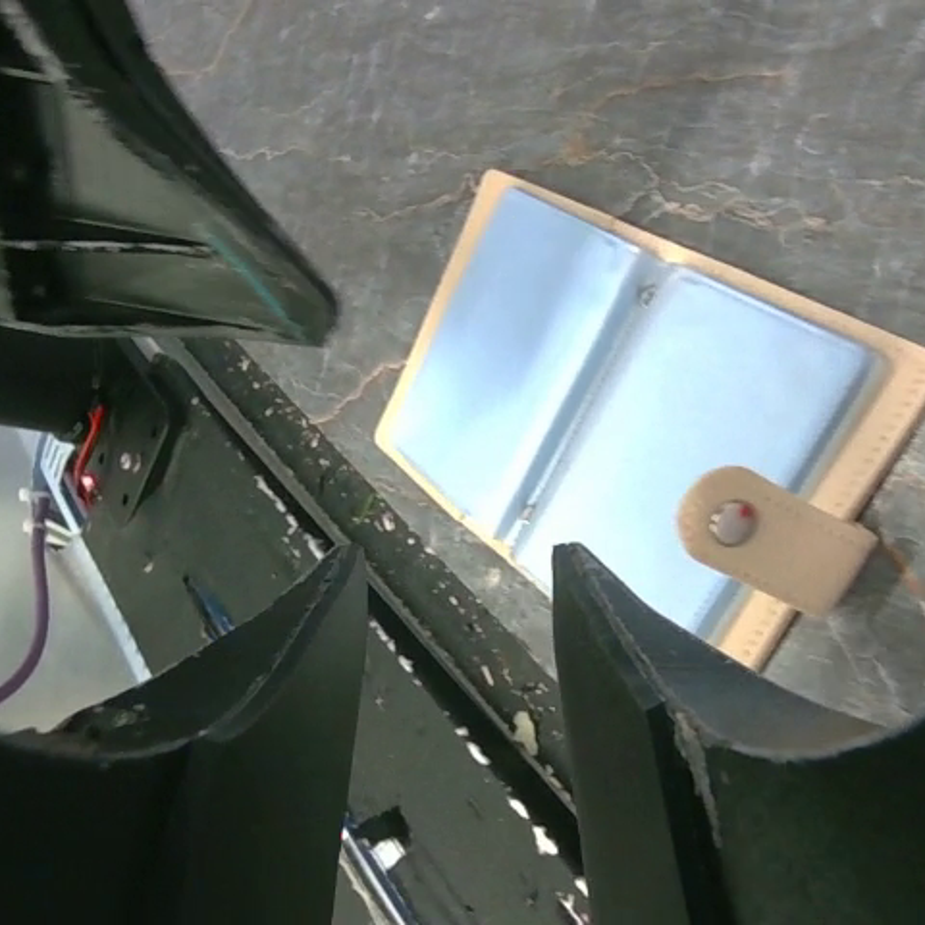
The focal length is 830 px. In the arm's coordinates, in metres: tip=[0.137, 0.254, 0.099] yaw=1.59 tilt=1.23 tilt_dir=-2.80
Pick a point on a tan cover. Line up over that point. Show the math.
Tan cover: pixel (904, 390)
Where the gripper would land: (683, 587)
Offset right in the picture ≈ 0.055 m
Offset up in the picture ≈ 0.041 m
Picture right, in the arm's axes = (cos(yaw), sin(yaw)) = (cos(1.59), sin(1.59)) = (-0.019, 1.000)
Picture up, in the arm's axes = (-sin(yaw), cos(yaw)) = (-1.000, -0.019)
Move = offset right × picture right + offset up × picture up = 0.055 × (-0.019, 1.000) + 0.041 × (-1.000, -0.019) = (-0.042, 0.054) m
Goal = tip + move = (0.137, 0.254) + (-0.042, 0.054) = (0.095, 0.308) m
Length of the move = √((-0.042)² + 0.054²) = 0.068 m
Already lined up (within 0.02 m)? 0.068 ≥ 0.02, so no
